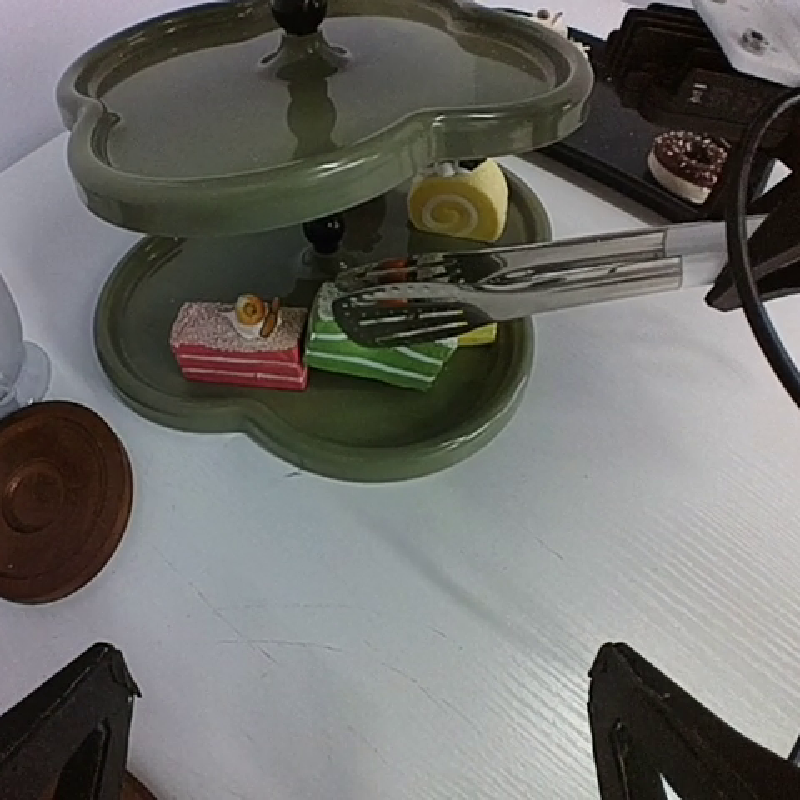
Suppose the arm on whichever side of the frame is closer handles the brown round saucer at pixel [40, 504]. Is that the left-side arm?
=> yes
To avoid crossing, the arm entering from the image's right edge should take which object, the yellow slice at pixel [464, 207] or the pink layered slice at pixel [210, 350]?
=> the yellow slice
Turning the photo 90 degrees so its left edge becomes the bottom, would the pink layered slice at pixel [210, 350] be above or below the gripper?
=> below
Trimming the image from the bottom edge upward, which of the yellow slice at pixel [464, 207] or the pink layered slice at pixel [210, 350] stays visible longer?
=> the yellow slice
